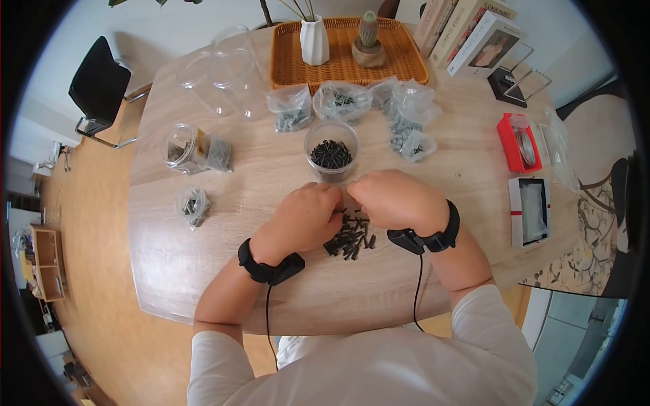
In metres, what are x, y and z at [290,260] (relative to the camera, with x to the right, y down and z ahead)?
(-0.052, 0.089, 0.313)

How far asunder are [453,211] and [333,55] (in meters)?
0.423

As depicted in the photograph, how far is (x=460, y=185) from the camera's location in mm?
370

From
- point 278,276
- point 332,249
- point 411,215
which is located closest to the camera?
point 411,215

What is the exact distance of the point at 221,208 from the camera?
1.263ft

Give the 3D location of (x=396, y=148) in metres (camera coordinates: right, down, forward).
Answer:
(0.142, -0.105, 0.379)

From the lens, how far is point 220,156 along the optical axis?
0.373 metres

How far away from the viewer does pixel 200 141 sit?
13.37 inches

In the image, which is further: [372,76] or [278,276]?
[372,76]

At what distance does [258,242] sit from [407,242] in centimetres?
21.0

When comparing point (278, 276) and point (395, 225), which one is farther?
point (278, 276)

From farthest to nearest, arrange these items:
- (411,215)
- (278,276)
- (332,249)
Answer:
(332,249) > (278,276) > (411,215)

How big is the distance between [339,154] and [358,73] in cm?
21.0

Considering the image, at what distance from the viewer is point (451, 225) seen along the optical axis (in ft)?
0.758

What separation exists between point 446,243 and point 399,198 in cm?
8.9

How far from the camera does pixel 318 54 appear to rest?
0.357m

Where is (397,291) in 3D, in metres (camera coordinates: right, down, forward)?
(0.142, 0.171, 0.359)

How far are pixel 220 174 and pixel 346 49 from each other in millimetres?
414

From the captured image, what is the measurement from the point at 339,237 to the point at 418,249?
14.3cm

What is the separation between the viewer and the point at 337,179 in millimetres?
371

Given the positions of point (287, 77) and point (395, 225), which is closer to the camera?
point (395, 225)

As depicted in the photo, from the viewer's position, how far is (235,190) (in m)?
0.388

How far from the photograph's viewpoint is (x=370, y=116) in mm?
394
